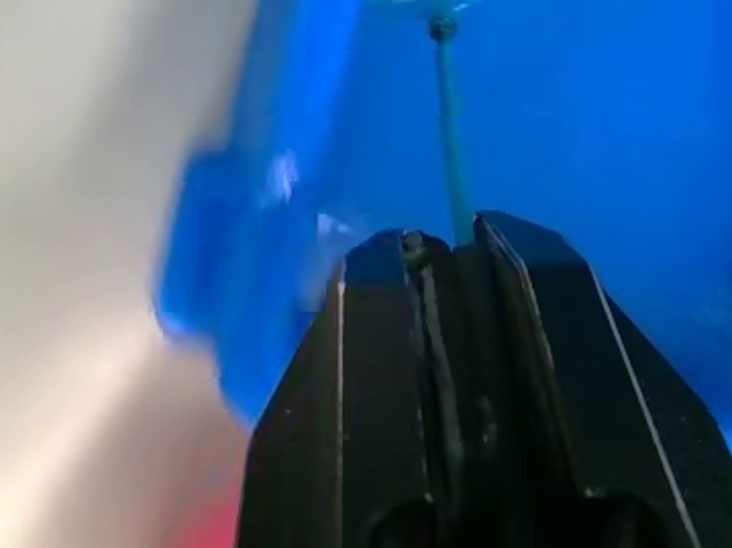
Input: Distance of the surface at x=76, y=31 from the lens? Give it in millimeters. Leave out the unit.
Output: 160
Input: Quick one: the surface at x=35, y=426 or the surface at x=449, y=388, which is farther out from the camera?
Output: surface at x=35, y=426
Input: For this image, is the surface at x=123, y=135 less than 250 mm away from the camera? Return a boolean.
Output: true
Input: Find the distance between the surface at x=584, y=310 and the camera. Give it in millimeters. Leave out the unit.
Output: 67
